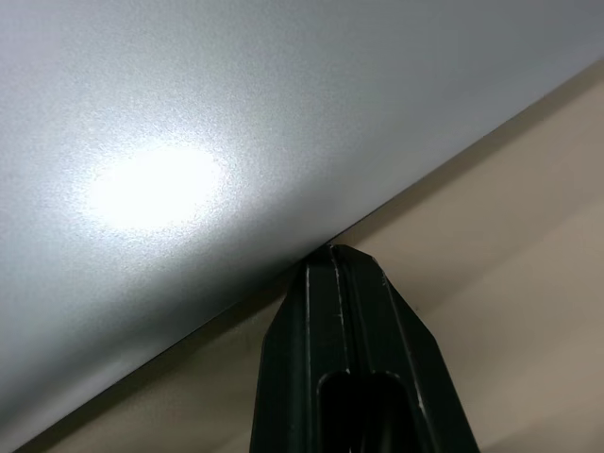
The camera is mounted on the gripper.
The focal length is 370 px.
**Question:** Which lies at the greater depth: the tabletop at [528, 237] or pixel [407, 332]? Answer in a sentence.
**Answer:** For the tabletop at [528, 237] versus pixel [407, 332], the deeper object is the tabletop at [528, 237].

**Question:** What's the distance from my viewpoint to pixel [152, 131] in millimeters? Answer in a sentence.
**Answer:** Pixel [152, 131] has a depth from the camera of 75 mm.

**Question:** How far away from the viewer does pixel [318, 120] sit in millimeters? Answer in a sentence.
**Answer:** Along the camera's viewing axis, pixel [318, 120] is 78 mm out.

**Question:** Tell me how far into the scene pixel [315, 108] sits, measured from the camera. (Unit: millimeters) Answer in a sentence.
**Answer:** In this image, the depth of pixel [315, 108] is roughly 77 mm.

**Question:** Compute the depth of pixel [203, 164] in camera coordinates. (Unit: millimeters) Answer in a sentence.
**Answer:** The distance between the camera and pixel [203, 164] comes out to 77 mm.

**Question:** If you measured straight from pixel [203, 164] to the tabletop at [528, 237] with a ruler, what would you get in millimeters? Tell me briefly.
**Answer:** Straight-line distance, pixel [203, 164] to the tabletop at [528, 237]: 90 mm.

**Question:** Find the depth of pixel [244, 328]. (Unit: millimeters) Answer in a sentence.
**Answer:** The z-distance from the camera to pixel [244, 328] is 88 mm.

